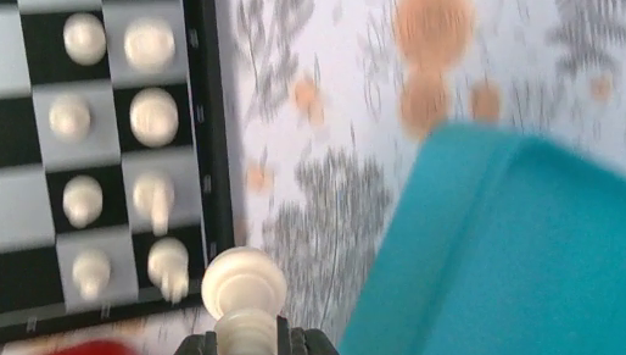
Prompt: What's the depth to the teal box located at (557, 293)? (Unit: inches)
Response: about 13.6 inches

Prompt: Would you say pixel (195, 56) or pixel (624, 207) is farther from the camera?
Response: pixel (624, 207)

Prompt: Less than 6.9 inches between the lens and pixel (340, 340)?
Response: no

Prompt: For this photo, is pixel (33, 1) or pixel (211, 100) closer to the camera?
Response: pixel (33, 1)

Prompt: Where along the depth axis is pixel (93, 145), counting from the camera? (Unit: inches)
Response: about 8.2 inches

Prompt: Tell me if pixel (498, 226) is beyond 22 inches from the camera.
Response: no

